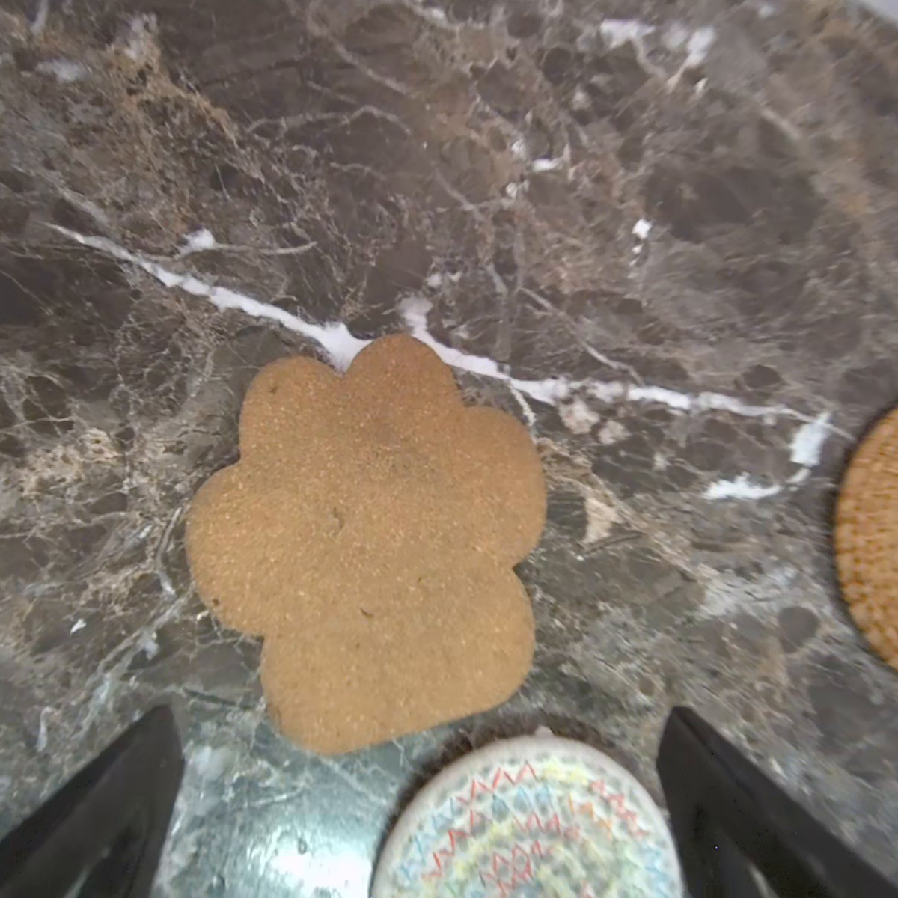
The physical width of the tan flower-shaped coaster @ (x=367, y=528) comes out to 116 mm.
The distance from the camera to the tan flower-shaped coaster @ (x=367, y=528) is 164 mm.
